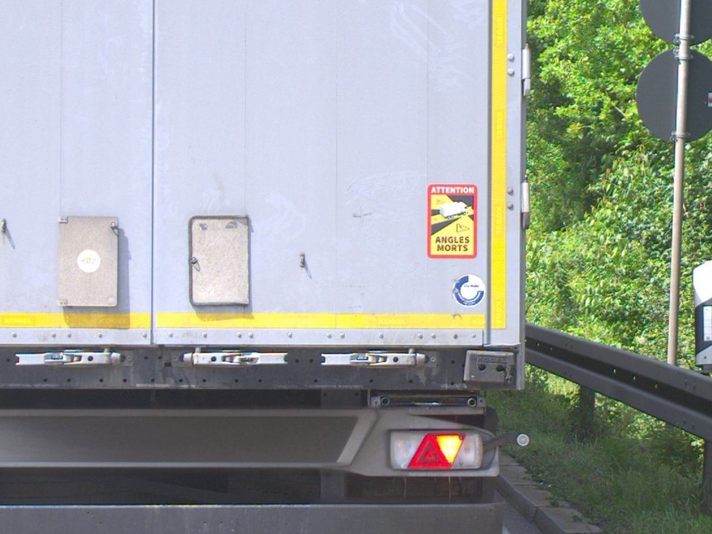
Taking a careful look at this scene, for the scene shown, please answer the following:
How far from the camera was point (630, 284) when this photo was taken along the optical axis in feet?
78.3

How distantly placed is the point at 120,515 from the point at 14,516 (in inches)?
31.3

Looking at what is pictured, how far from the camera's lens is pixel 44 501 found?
8.54 m

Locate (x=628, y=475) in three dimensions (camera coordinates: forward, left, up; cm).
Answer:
(1319, -161, -122)

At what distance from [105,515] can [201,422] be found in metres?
3.06

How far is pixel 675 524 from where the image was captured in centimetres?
1062

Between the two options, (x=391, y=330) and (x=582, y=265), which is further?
(x=582, y=265)

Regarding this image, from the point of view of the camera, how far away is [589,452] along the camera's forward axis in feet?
46.4

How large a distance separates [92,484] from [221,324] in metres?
1.16

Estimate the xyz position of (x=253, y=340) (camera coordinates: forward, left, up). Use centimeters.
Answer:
(750, 35, -24)

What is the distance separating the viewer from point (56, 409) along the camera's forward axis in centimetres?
973

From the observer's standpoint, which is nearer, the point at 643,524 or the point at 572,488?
the point at 643,524

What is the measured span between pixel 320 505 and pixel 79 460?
4.50 feet

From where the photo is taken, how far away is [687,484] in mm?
12356

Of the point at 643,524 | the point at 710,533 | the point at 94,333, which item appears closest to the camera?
the point at 94,333

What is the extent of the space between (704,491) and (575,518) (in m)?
1.29

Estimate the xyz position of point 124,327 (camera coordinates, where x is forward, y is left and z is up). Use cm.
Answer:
(752, 78, -20)

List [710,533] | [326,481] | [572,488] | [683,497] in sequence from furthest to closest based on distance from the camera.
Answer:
[572,488] > [683,497] > [710,533] > [326,481]

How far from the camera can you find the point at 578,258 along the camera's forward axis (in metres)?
30.6

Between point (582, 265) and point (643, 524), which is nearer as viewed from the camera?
point (643, 524)

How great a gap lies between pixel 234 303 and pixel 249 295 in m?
0.06

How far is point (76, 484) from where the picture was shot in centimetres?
831

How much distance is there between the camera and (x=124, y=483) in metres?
8.18
